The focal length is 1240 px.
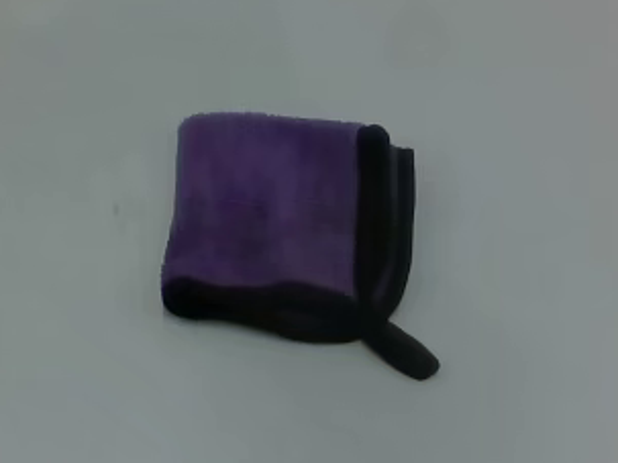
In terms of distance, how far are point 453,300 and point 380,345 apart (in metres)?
0.044

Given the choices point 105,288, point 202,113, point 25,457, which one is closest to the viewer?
point 25,457

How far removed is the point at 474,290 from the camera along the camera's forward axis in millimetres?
580

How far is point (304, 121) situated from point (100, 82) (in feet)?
0.366

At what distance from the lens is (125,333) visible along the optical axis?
21.63 inches

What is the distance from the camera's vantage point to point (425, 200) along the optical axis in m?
0.609

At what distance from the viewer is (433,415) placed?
1.771 ft

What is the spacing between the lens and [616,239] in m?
0.605

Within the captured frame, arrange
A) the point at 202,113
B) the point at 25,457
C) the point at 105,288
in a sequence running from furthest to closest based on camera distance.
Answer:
1. the point at 202,113
2. the point at 105,288
3. the point at 25,457

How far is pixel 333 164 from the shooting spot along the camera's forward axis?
59.0 cm

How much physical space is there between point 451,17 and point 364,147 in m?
0.126

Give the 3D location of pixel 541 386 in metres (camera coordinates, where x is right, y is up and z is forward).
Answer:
(0.101, -0.068, 0.553)

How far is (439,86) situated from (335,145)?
85mm

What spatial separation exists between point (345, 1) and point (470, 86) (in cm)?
8.6

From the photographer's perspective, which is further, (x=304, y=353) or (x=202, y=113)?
(x=202, y=113)

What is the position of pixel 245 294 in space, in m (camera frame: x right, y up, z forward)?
(-0.028, -0.028, 0.549)

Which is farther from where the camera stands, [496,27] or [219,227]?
[496,27]

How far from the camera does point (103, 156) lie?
1.997ft

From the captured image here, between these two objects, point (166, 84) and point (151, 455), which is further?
point (166, 84)

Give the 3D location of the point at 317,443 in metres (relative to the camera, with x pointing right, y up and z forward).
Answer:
(0.004, -0.090, 0.526)

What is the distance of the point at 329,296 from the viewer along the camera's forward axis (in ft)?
1.810

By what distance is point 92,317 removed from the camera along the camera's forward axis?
55.3 cm
